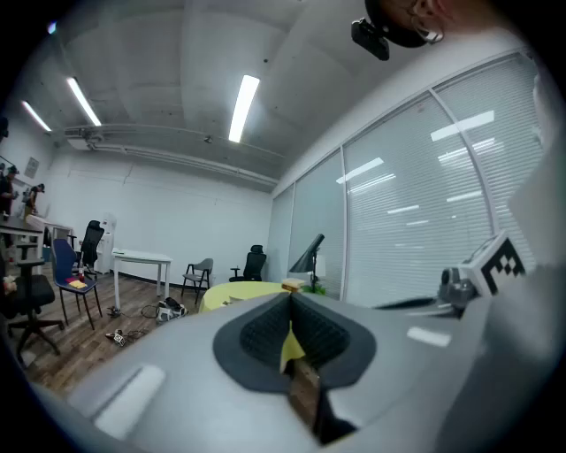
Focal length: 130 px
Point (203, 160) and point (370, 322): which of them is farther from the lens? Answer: point (203, 160)
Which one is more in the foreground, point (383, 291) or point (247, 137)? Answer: point (383, 291)
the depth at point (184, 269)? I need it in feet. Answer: around 8.0ft
